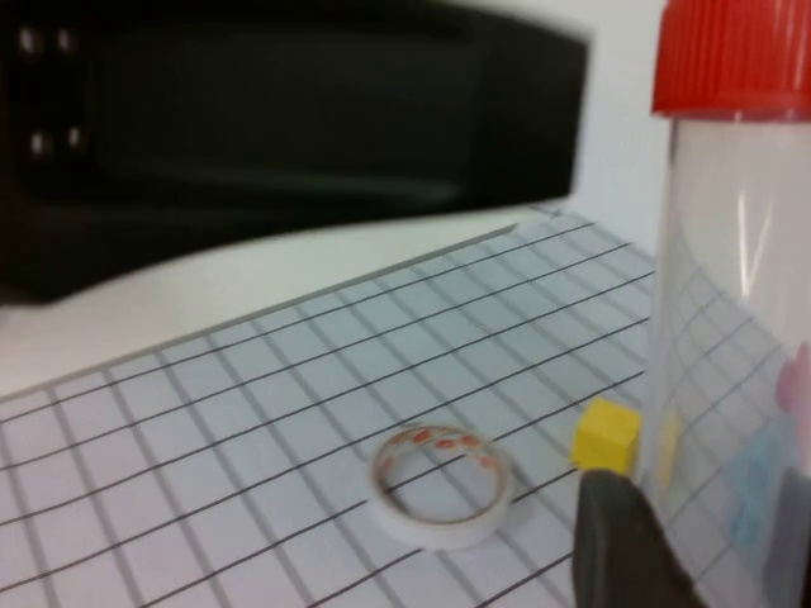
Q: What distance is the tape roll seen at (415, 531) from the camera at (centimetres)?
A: Approximately 44.7 centimetres.
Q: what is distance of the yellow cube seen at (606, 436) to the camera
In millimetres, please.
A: It's roughly 480 millimetres from the lens.
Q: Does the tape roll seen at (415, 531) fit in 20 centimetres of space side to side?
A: Yes.
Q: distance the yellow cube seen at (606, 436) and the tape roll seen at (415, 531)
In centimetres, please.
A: Around 13.5 centimetres, point to point.
